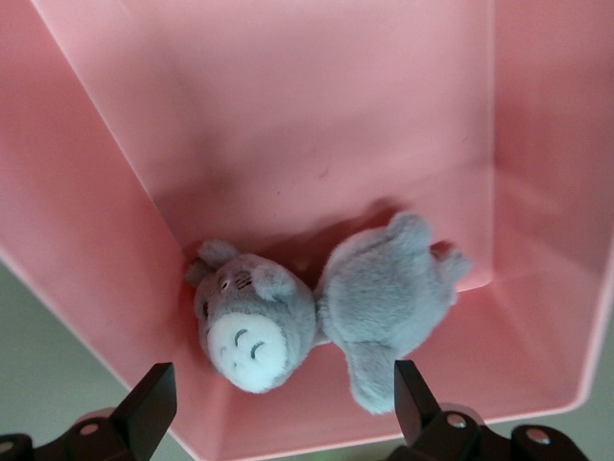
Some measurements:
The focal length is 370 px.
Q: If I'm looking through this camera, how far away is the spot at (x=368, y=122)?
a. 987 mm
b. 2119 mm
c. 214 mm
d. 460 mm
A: c
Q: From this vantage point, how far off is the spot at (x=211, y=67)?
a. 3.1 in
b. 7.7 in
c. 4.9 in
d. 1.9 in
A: b
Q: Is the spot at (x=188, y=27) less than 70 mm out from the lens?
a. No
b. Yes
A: a
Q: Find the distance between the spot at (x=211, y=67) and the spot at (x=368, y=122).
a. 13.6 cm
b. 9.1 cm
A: b
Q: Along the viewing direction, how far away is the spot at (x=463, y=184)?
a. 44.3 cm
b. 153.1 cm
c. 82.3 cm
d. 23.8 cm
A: d
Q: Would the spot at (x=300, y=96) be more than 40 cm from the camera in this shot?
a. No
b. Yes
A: a
